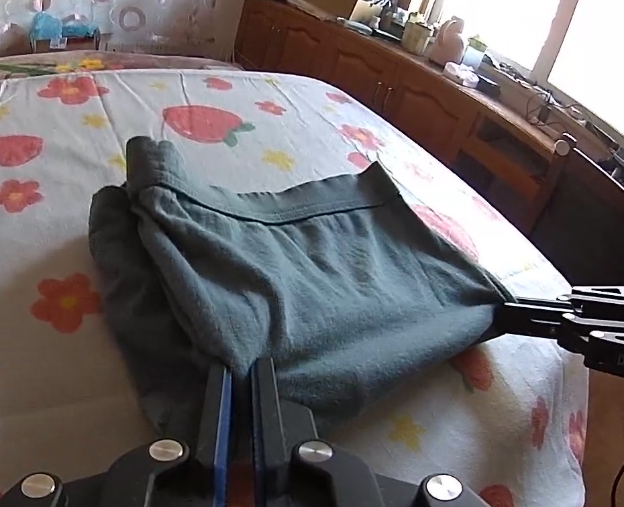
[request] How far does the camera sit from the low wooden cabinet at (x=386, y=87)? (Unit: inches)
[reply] 58.8 inches.
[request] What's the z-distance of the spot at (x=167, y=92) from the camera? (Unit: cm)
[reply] 35.6 centimetres.
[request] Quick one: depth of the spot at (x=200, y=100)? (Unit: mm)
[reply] 364 millimetres.
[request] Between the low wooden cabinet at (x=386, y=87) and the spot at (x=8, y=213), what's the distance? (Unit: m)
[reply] 1.518 metres.
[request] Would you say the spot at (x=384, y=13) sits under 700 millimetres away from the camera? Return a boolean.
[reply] False
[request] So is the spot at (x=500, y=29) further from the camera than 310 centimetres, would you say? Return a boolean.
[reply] False
